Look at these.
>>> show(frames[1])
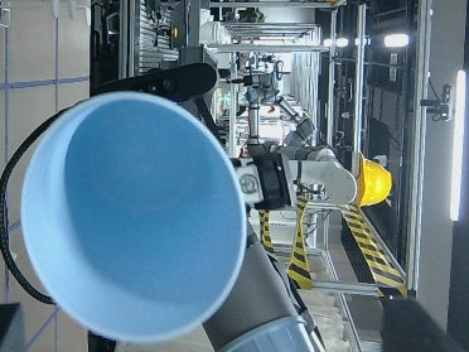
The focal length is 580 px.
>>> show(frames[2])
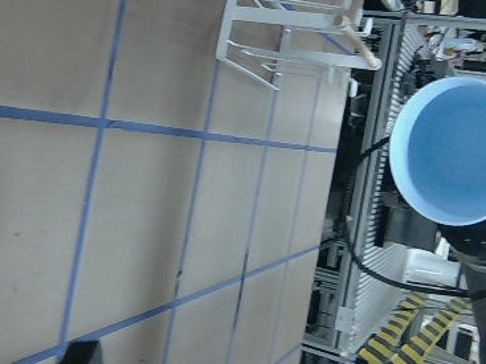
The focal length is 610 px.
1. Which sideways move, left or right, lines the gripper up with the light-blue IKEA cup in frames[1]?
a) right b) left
b)
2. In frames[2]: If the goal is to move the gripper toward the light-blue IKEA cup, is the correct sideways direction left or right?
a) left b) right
b)
